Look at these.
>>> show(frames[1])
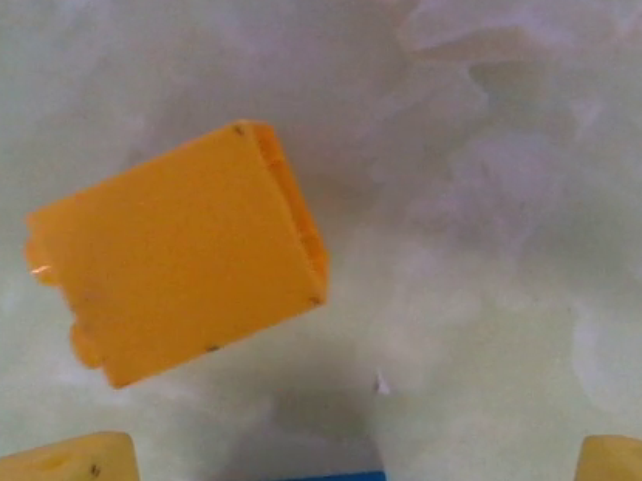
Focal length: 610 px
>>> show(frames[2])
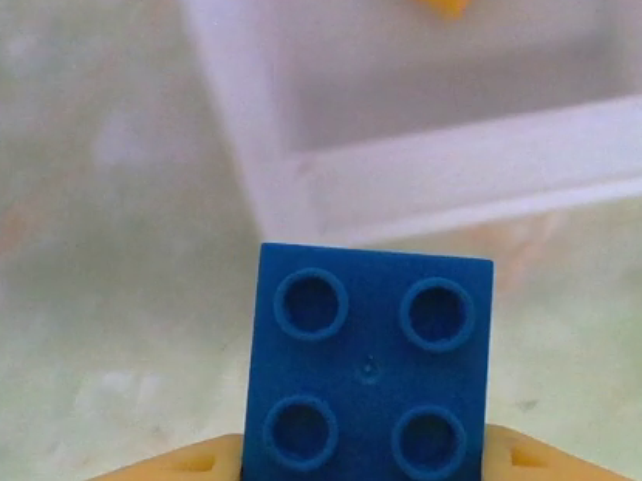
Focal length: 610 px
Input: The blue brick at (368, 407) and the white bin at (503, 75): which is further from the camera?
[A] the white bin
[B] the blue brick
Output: [A] the white bin
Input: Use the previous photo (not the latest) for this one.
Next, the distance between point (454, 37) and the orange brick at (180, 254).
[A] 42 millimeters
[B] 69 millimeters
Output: [B] 69 millimeters
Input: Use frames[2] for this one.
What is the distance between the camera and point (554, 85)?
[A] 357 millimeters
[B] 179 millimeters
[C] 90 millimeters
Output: [B] 179 millimeters
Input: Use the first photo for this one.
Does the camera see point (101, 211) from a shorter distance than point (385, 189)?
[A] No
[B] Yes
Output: [B] Yes
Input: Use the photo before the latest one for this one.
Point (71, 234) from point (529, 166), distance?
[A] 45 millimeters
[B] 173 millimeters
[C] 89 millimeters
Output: [C] 89 millimeters
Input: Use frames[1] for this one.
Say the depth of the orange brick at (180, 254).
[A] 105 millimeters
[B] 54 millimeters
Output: [A] 105 millimeters
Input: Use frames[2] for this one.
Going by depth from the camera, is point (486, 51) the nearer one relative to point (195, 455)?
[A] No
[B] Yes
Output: [A] No
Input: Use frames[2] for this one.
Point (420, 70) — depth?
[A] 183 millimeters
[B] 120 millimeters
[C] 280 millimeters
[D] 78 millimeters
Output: [A] 183 millimeters
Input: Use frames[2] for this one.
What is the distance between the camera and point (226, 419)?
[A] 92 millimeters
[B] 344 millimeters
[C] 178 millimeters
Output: [C] 178 millimeters
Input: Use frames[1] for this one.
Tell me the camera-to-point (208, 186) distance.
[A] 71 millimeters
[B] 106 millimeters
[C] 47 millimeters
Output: [B] 106 millimeters
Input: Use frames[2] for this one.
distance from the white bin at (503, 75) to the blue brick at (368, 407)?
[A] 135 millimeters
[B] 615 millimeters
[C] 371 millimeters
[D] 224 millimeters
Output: [A] 135 millimeters
